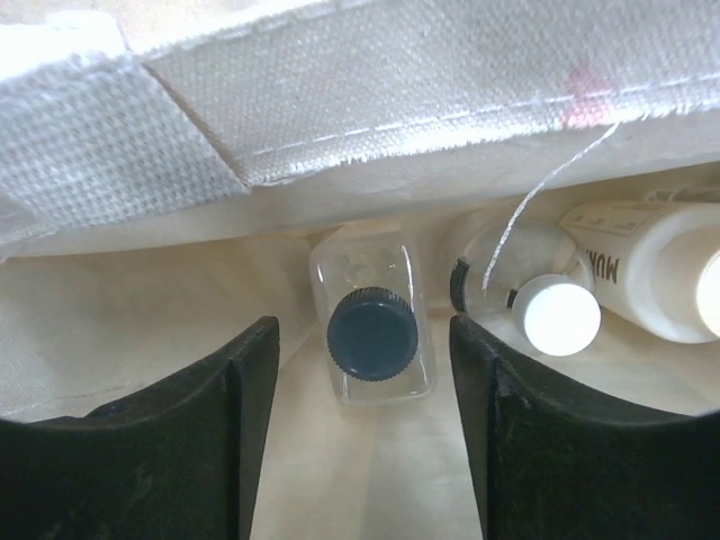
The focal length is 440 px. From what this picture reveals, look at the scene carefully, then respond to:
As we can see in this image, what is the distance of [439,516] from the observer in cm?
17.7

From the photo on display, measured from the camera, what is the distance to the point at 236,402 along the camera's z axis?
0.330 feet

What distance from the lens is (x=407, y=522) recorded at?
0.176m

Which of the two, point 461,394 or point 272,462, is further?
point 272,462

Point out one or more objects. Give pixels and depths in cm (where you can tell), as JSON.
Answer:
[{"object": "white-capped bottle", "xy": [555, 312], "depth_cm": 17.3}, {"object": "clear squarish bottle", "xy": [370, 333]}, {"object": "cream-white bottle", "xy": [664, 270], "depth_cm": 20.0}]

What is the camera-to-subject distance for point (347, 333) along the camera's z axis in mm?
170

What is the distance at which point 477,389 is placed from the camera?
0.114m

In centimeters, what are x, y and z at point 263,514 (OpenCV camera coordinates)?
(-4.3, 9.8, 18.0)

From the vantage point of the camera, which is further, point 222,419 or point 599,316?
point 599,316

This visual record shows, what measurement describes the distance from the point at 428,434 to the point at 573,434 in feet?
0.528

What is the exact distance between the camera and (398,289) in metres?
0.183

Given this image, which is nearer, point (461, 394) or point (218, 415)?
point (218, 415)

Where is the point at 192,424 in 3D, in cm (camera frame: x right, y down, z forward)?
(-3.0, 2.6, 7.6)

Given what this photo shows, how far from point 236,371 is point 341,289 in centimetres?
9.1

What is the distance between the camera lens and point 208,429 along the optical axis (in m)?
0.083

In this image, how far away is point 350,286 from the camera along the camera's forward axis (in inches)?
7.38

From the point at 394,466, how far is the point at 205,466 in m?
0.134

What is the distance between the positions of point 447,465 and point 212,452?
13.9 cm
